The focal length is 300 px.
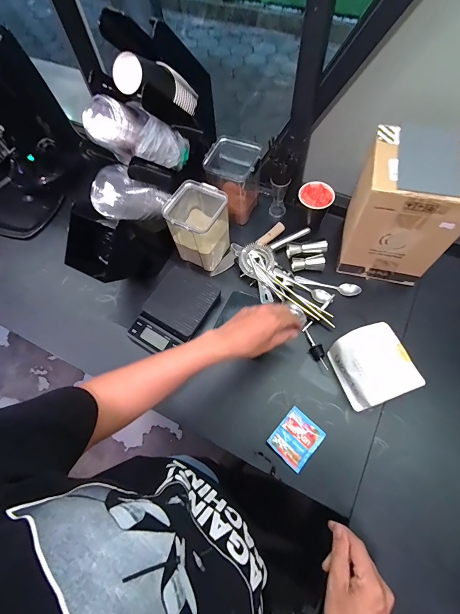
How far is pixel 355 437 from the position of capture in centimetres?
56.7

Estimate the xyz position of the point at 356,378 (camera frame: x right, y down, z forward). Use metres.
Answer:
(0.230, 0.130, 0.554)

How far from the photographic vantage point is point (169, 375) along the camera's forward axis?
0.442 metres

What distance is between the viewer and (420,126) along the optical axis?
0.630 metres

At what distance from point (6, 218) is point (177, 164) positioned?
620mm

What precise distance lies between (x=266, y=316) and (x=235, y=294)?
0.687ft

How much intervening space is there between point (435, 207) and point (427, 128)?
0.262 m

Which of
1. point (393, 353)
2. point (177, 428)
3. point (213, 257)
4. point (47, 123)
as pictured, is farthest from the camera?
point (177, 428)

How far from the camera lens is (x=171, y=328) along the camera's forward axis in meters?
0.668

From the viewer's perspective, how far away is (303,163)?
0.756 meters

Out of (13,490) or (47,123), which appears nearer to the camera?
(13,490)

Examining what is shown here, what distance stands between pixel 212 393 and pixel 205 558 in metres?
0.328

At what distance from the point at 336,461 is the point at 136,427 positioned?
1133 millimetres

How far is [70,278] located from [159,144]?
401mm

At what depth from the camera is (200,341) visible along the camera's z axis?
47.0 centimetres

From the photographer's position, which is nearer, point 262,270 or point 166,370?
point 166,370

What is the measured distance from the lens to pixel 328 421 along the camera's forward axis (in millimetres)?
587

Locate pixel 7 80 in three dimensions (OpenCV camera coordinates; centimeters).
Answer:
(-54.5, -55.5, 74.8)

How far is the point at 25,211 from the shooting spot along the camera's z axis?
0.899m

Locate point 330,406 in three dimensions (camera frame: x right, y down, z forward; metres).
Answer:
(0.194, 0.193, 0.589)

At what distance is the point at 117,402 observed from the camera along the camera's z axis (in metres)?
0.408

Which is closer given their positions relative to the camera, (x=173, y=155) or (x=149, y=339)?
(x=173, y=155)

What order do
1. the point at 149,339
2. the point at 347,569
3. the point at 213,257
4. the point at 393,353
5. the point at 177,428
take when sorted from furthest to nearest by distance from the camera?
1. the point at 177,428
2. the point at 213,257
3. the point at 149,339
4. the point at 393,353
5. the point at 347,569
